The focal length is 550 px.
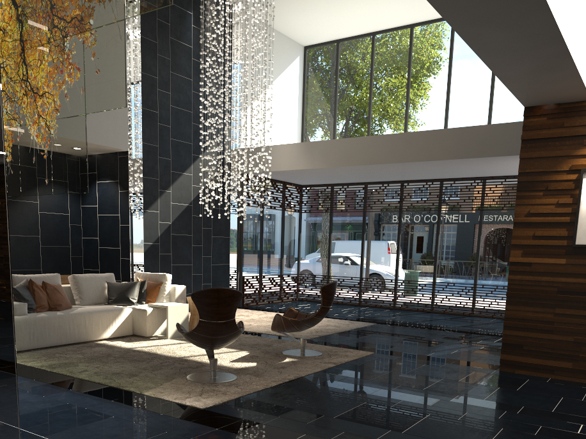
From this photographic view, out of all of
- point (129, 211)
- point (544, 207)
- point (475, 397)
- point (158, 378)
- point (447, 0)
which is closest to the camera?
point (447, 0)

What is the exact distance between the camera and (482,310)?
37.0 ft

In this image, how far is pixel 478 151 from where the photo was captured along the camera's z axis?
30.5 feet

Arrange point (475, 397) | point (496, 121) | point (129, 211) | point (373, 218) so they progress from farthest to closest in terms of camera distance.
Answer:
point (373, 218), point (496, 121), point (129, 211), point (475, 397)

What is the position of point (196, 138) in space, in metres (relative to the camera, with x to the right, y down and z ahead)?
(-1.81, -1.46, 10.91)

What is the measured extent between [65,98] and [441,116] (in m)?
9.07

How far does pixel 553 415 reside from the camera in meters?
4.31

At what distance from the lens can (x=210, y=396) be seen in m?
4.52

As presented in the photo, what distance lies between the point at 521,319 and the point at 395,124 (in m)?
7.40

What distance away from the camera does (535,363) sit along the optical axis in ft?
19.0

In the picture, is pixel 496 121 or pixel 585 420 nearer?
pixel 585 420

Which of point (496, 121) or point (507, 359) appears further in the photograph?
point (496, 121)

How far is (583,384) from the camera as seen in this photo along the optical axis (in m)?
5.45

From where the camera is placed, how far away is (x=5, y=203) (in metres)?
3.26

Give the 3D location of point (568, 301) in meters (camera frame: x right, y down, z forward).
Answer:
(2.86, 0.85, 5.71)

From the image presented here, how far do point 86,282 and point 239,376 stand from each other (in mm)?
3358

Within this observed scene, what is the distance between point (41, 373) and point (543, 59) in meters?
5.21

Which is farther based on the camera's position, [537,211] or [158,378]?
[537,211]

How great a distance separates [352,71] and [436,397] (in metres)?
9.82

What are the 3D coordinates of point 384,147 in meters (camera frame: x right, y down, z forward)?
(1.61, -1.21, 10.21)

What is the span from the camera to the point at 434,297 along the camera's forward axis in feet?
38.6

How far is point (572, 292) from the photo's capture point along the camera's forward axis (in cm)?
570

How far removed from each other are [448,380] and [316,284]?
8.09m
